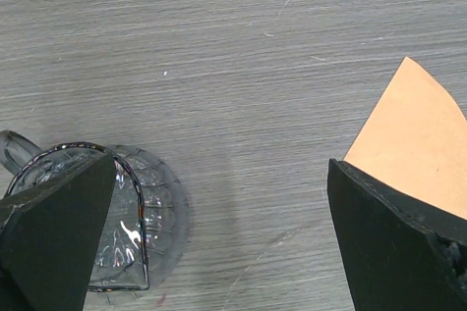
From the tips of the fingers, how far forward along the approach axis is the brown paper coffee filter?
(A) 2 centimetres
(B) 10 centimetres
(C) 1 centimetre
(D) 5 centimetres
(B) 10 centimetres
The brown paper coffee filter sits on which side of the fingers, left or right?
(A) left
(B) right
(B) right
